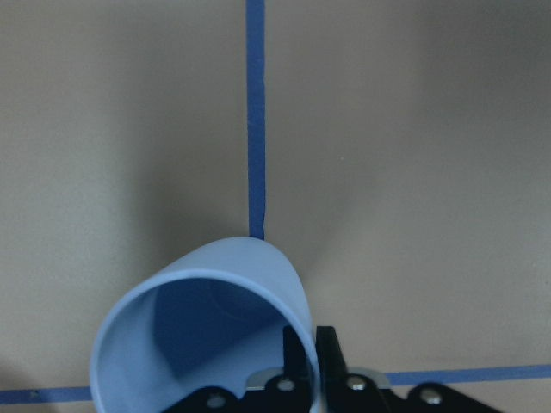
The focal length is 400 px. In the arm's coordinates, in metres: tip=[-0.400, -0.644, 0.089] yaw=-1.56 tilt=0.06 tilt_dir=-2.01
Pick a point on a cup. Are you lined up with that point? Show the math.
Cup: at (207, 327)
Where the gripper would land: (298, 310)
Gap right in the picture ≈ -0.048 m
Gap up in the picture ≈ -0.014 m
Picture right, in the arm's axes = (cos(yaw), sin(yaw)) = (cos(-1.56), sin(-1.56)) = (0.011, -1.000)
Picture up, in the arm's axes = (-sin(yaw), cos(yaw)) = (1.000, 0.011)
Move = gap right × picture right + gap up × picture up = -0.048 × (0.011, -1.000) + (-0.014) × (1.000, 0.011) = (-0.015, 0.048) m
New position = tip + move = (-0.400, -0.644) + (-0.015, 0.048) = (-0.415, -0.596) m
Length of the move = √((-0.015)² + 0.048²) = 0.050 m
Lined up (within 0.02 m)? 0.050 ≥ 0.02, so no
